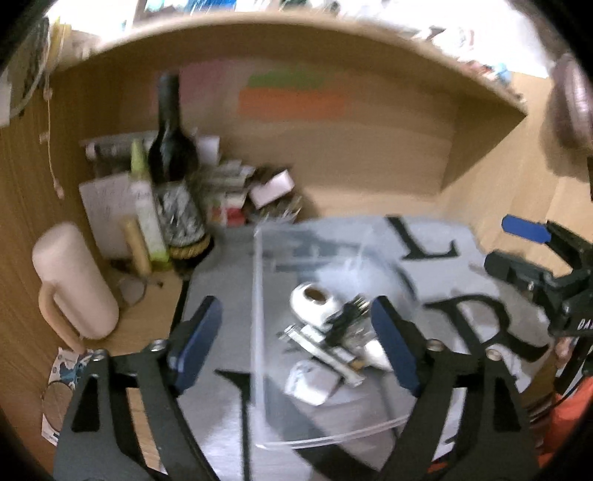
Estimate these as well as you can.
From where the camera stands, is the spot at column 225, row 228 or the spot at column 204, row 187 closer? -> spot at column 204, row 187
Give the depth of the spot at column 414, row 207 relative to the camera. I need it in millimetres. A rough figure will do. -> 556
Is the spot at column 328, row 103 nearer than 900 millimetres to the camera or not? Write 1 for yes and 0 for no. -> 1
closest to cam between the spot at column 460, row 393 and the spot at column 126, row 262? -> spot at column 460, row 393
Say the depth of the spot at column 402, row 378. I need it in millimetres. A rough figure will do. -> 67
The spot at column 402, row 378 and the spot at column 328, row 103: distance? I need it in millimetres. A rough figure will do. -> 448
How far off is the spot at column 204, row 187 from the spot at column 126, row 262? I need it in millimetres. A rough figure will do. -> 205
